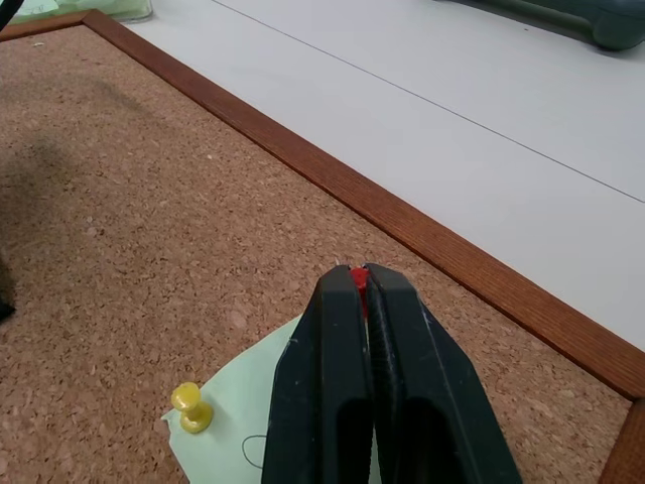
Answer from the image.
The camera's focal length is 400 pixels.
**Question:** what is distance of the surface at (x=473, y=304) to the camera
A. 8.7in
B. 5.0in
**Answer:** B.

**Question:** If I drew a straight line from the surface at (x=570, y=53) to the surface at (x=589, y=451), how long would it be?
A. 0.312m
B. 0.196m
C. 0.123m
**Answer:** A.

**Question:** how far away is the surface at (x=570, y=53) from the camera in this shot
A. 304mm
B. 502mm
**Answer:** A.

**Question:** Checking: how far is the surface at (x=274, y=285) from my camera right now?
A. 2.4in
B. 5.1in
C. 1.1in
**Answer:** B.

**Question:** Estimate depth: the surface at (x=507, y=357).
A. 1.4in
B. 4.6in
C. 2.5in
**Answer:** B.

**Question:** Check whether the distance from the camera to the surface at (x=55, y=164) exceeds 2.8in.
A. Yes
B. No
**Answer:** A.

